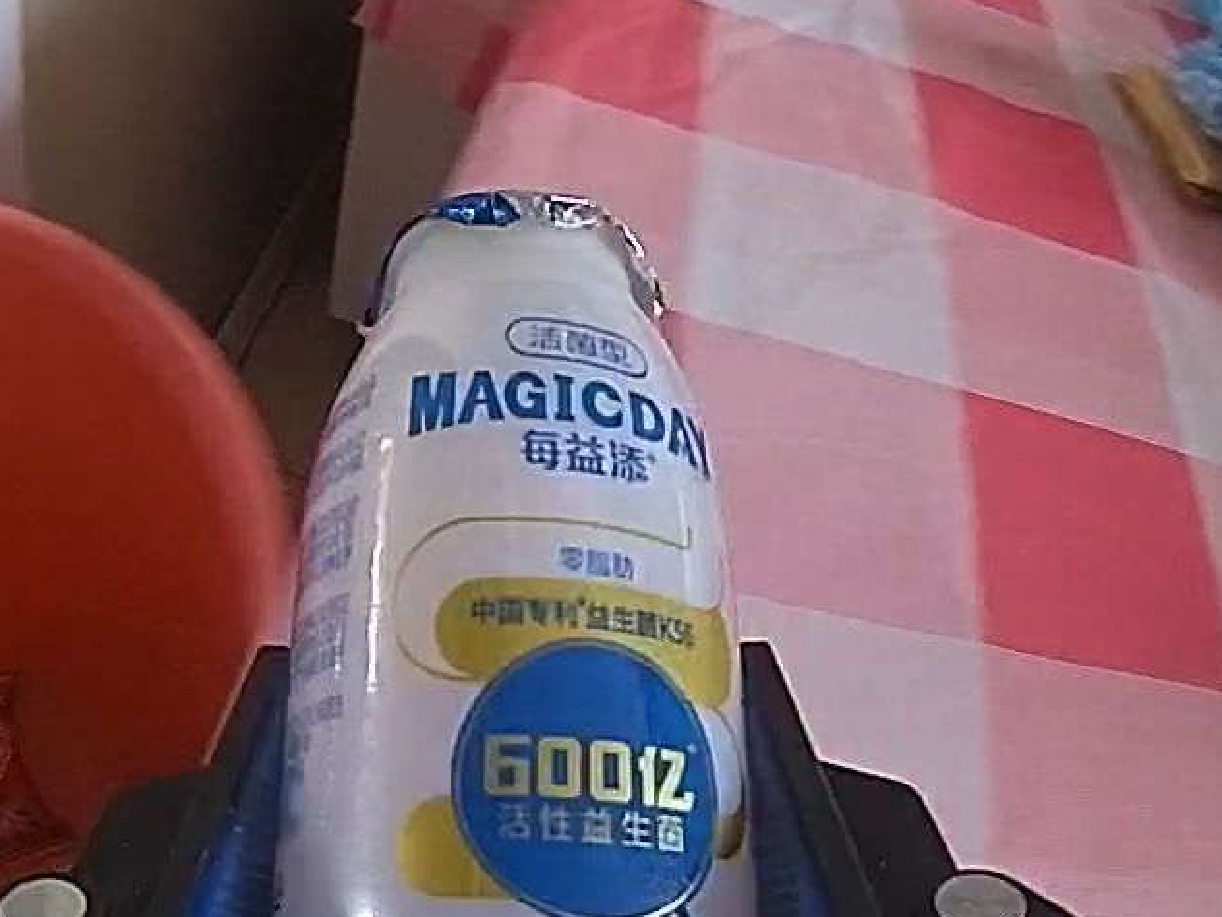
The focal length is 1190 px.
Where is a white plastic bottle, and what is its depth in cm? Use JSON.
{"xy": [515, 894], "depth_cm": 8.2}
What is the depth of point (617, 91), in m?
0.26
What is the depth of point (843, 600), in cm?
17.9
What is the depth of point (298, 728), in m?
0.10
